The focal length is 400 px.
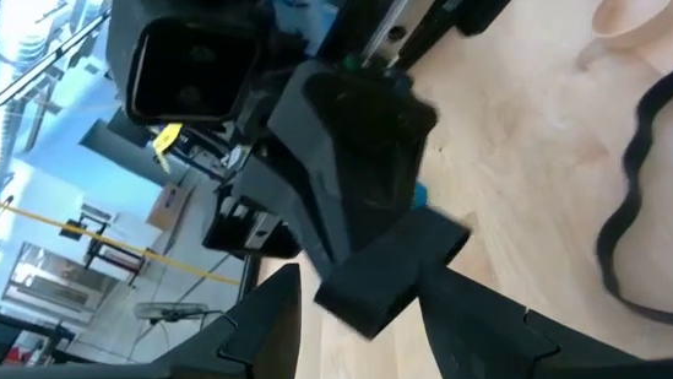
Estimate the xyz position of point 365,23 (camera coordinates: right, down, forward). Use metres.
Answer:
(0.010, -0.057, 0.140)

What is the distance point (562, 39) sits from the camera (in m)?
0.328

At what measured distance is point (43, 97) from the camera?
409.4cm

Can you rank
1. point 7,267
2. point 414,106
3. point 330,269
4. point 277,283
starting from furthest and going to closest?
point 7,267 > point 414,106 > point 330,269 > point 277,283

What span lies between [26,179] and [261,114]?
5034mm

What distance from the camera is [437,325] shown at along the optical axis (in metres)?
0.093

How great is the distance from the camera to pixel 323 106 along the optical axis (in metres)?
0.134

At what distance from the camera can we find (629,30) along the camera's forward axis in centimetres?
26.5

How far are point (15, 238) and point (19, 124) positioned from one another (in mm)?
1181

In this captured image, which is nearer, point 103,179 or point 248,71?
point 248,71

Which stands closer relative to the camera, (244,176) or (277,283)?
(277,283)

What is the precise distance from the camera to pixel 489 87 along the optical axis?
370 mm

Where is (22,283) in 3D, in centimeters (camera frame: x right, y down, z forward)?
(-321.9, 96.6, 387.1)

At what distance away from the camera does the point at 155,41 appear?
13.5cm

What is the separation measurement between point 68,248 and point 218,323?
5033 millimetres

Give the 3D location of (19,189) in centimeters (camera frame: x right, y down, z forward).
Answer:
(-332.2, -0.2, 398.6)

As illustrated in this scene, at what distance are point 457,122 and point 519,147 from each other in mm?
87

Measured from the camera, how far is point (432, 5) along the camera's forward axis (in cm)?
14.2

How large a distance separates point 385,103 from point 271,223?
3.77 inches

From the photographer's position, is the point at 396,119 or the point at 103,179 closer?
the point at 396,119

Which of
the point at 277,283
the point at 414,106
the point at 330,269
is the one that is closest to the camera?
the point at 277,283

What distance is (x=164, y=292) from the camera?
422.2 centimetres
